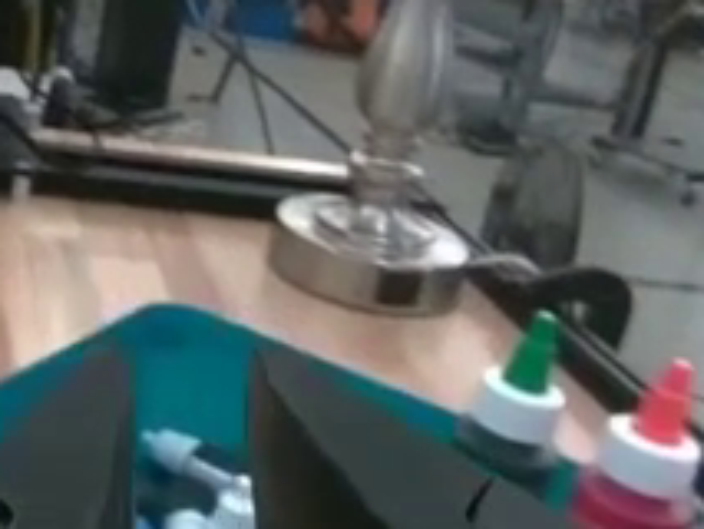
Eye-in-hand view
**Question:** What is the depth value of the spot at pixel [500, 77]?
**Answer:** About 5.083 m

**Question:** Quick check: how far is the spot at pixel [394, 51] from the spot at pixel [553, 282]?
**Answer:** About 0.180 m

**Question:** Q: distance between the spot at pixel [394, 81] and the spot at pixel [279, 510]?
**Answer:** About 0.611 m

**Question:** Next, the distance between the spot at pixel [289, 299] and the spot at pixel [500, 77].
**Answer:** About 4.540 m

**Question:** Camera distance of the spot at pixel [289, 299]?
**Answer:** About 0.678 m

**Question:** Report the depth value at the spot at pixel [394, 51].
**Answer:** About 0.685 m

